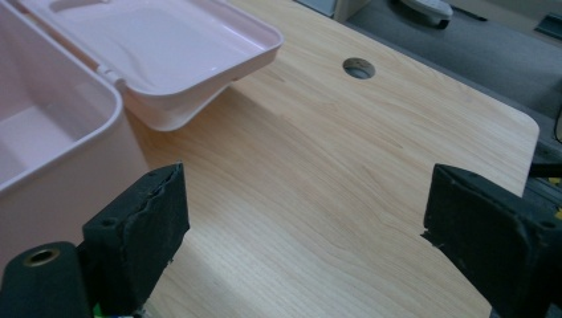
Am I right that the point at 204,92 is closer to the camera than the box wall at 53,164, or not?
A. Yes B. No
B.
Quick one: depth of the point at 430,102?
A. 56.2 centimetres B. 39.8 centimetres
B.
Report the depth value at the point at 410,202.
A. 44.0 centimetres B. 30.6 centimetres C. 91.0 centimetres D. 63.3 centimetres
B.
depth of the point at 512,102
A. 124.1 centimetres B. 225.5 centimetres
A.
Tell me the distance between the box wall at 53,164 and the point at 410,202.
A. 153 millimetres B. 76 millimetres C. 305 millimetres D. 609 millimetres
C.
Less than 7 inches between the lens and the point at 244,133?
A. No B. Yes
A.
